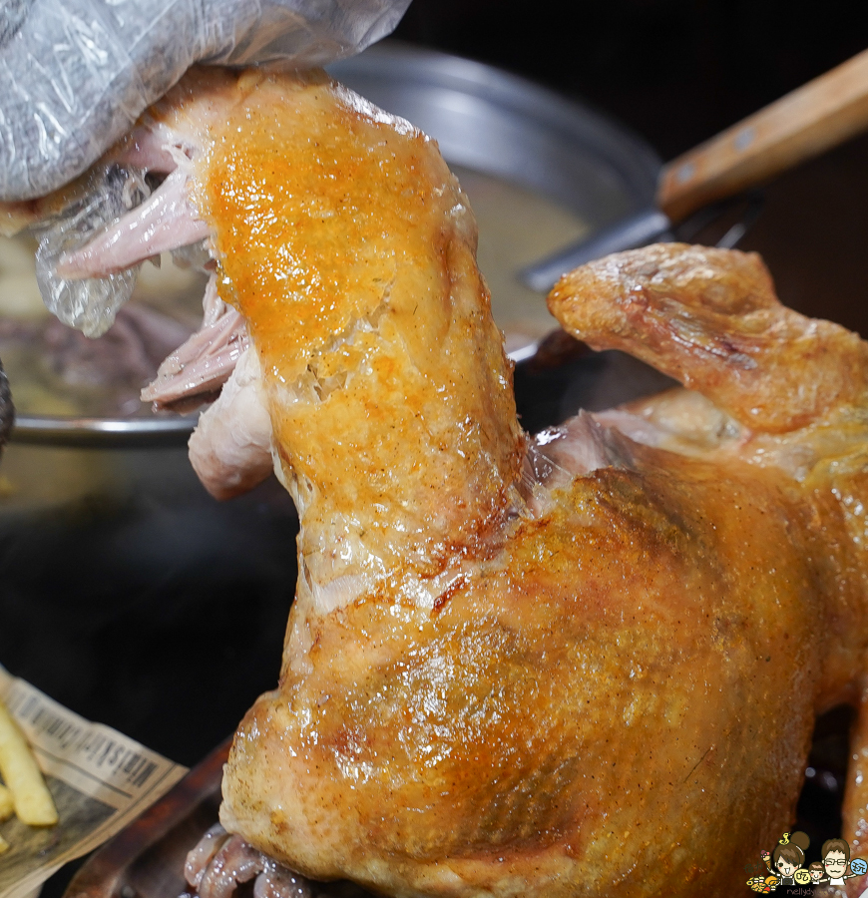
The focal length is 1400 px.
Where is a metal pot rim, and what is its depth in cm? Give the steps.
Pixel: (424, 71)
Opposite edges: (15, 440), (564, 96)
Apparent span = √((564 − 15)² + (440 − 96)²) = 648 px
True span ≈ 25.0 cm
Depth = focal length × true span ÷ apparent span = 1400 × 25.0 ÷ 648 = 54.0 cm
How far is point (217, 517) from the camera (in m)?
0.393
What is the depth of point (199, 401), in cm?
29.9
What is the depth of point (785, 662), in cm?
29.4
